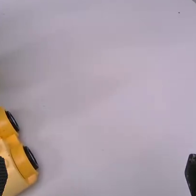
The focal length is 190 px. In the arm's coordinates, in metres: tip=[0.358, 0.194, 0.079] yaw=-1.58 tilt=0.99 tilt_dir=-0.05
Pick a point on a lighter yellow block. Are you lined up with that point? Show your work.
Lighter yellow block: at (16, 184)
Spot straight below the gripper: (88, 187)
Offset right in the picture ≈ -0.066 m
Offset up in the picture ≈ -0.001 m
Picture right, in the arm's axes = (cos(yaw), sin(yaw)) = (cos(-1.58), sin(-1.58)) = (-0.009, -1.000)
Picture up, in the arm's axes = (-sin(yaw), cos(yaw)) = (1.000, -0.009)
Move = offset right * picture right + offset up * picture up = -0.066 * (-0.009, -1.000) + (-0.001) * (1.000, -0.009) = (0.000, 0.066) m
New position = tip + move = (0.358, 0.194) + (0.000, 0.066) = (0.358, 0.260) m
Distance to move = sqrt(0.000^2 + 0.066^2) = 0.066 m
Lined up (within 0.02 m)? 0.066 >= 0.02, so no
